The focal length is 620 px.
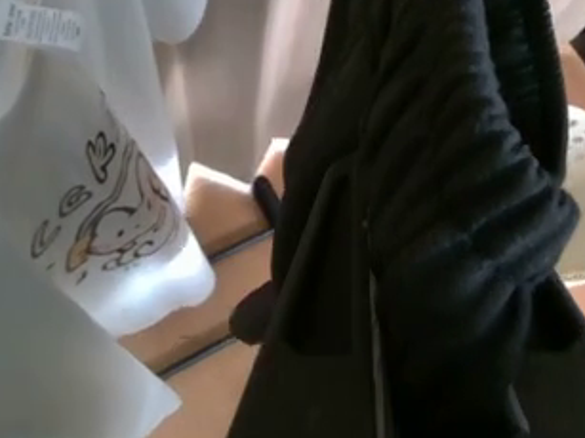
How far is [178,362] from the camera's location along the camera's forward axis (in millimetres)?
1262

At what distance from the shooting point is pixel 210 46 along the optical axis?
901mm

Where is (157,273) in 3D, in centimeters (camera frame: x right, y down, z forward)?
(-15.0, 6.1, 73.3)

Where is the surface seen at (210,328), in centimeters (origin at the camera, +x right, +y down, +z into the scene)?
(-15.9, 21.8, 128.5)

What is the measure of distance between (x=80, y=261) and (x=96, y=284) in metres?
0.078

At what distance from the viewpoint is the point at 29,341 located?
38.1 cm

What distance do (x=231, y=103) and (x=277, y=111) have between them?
109 mm

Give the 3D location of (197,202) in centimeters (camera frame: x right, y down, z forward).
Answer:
(-19.4, -3.6, 134.1)

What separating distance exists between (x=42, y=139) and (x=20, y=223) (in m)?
0.055

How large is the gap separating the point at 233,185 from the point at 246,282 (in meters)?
0.215

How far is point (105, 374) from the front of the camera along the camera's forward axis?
534 millimetres

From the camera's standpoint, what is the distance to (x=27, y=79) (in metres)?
0.354

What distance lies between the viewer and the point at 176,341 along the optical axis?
1271 millimetres

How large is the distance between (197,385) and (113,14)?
0.875 m

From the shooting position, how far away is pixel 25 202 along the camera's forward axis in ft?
1.312

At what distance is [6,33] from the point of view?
33.5 centimetres

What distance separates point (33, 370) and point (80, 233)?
158mm

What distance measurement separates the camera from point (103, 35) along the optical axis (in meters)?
0.545
